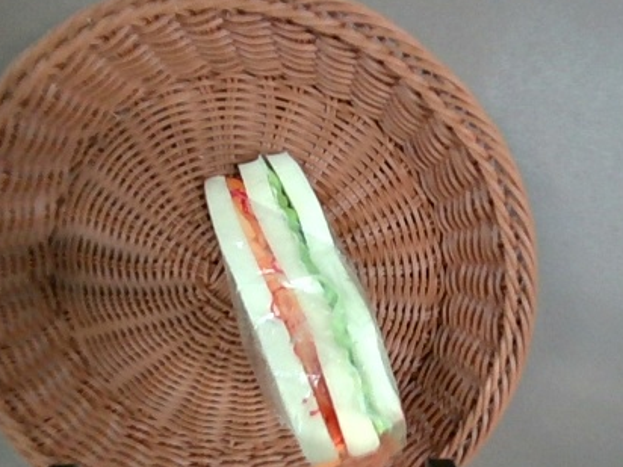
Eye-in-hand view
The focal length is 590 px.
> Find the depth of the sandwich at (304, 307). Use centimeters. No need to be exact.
25 cm
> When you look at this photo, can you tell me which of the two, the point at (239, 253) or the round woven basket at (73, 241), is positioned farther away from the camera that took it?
The round woven basket at (73, 241)
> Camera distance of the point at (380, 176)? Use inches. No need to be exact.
12 in
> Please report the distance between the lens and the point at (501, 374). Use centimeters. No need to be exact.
28 cm
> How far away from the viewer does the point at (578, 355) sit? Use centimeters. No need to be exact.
34 cm
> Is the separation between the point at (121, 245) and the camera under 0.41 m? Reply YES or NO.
YES
